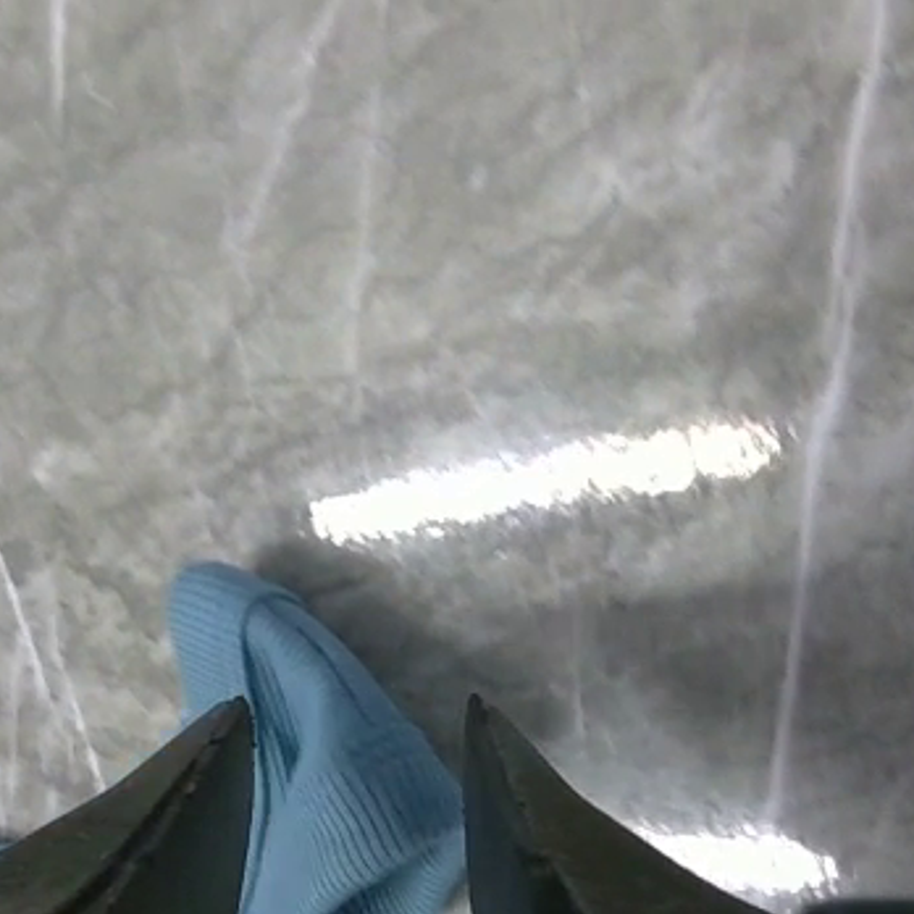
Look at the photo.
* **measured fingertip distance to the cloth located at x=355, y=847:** 2.7 centimeters
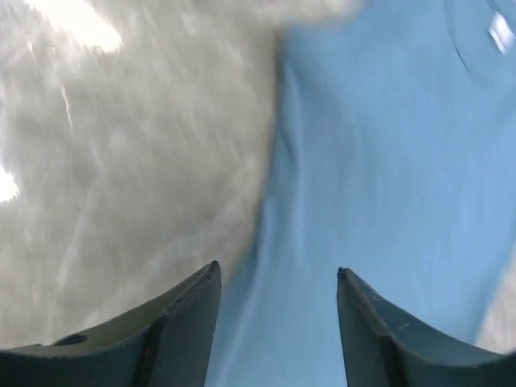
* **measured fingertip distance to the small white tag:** 29.4 centimeters
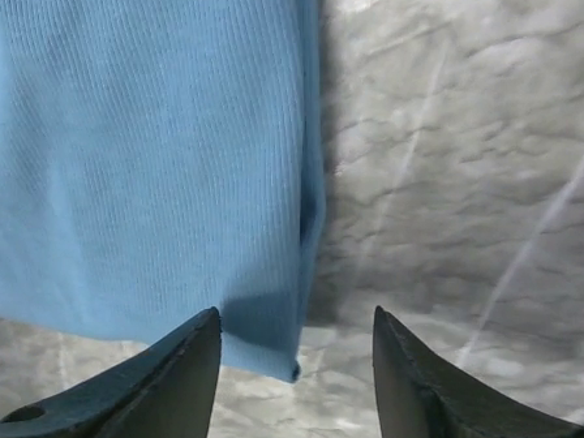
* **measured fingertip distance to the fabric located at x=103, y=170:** 7.6 centimeters
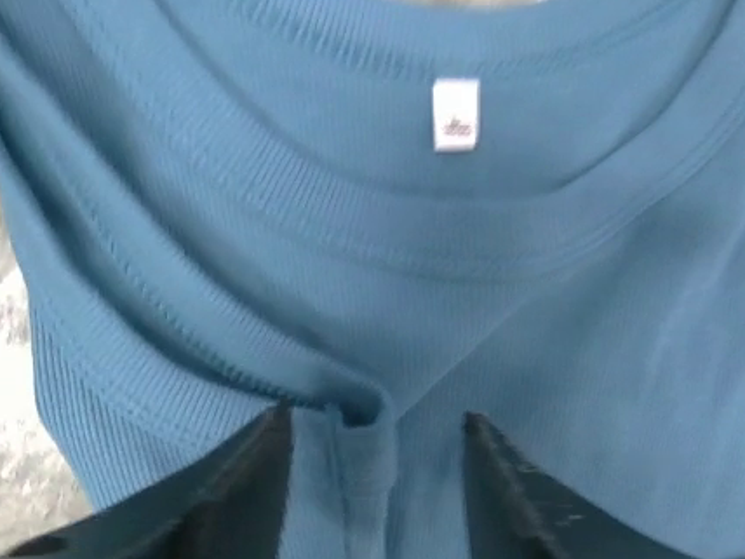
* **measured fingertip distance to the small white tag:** 8.7 centimeters
